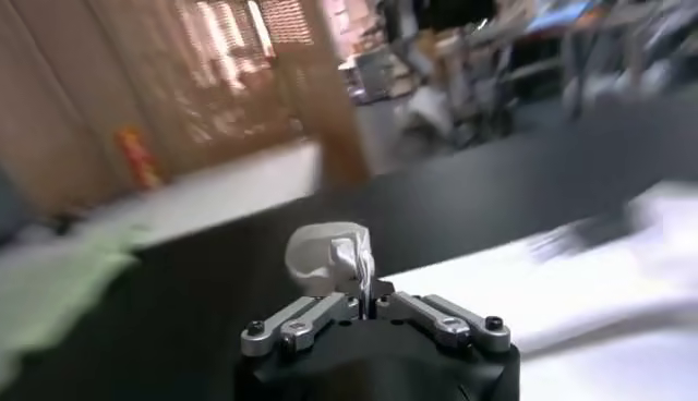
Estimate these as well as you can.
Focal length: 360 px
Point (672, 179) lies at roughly 35.6 centimeters from the camera.
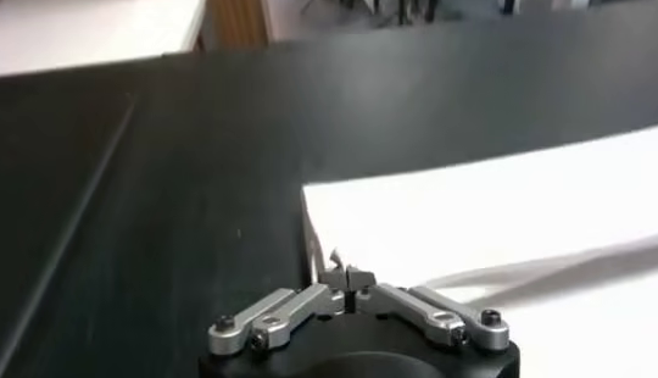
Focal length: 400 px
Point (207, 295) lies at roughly 25.9 centimeters from the camera.
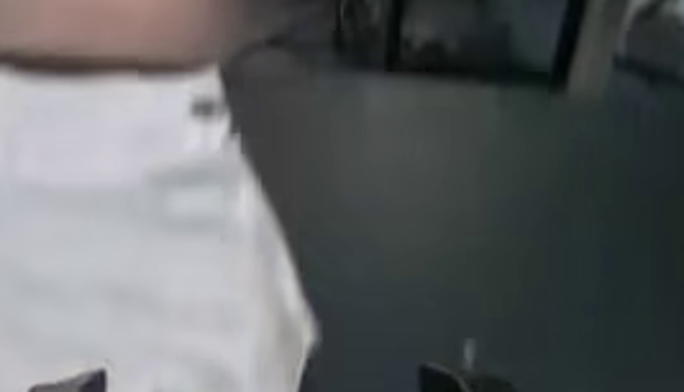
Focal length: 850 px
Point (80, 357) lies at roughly 38.5 centimeters from the camera.
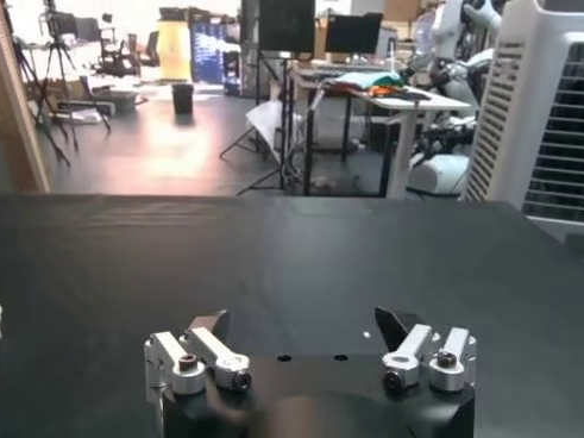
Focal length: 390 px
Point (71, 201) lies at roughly 58.6 centimeters from the camera.
